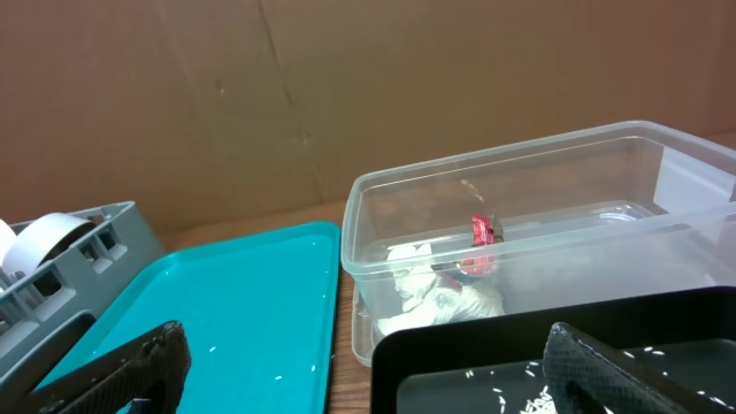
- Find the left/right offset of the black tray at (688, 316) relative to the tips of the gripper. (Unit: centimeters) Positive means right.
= +22.8
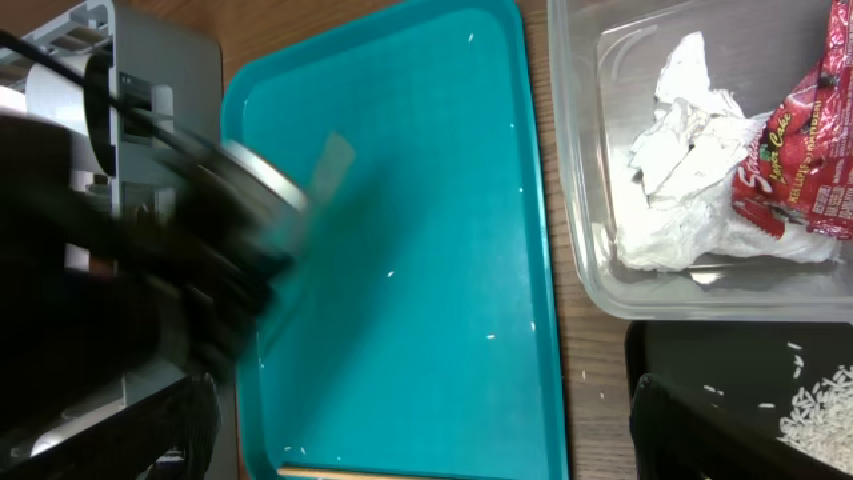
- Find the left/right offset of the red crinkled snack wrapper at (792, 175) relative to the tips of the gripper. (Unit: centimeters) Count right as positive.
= +17.2
